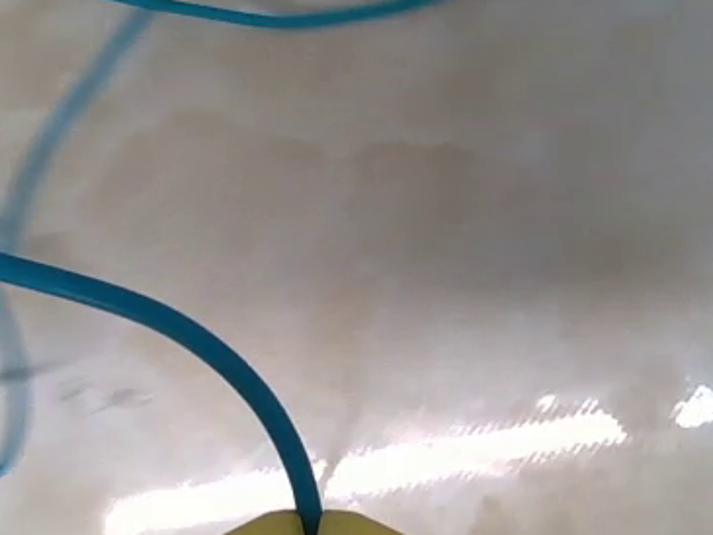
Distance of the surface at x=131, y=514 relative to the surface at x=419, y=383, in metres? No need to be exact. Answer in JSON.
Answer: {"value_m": 0.06}
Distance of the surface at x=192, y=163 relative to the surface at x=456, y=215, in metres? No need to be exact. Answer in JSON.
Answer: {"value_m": 0.04}
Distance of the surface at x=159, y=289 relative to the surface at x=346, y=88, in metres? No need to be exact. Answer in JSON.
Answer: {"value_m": 0.05}
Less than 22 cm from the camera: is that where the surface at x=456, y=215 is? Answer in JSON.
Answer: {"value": true}
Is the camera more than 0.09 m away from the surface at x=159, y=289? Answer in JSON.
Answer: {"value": true}
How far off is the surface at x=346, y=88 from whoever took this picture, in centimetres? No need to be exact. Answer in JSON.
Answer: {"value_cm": 12}
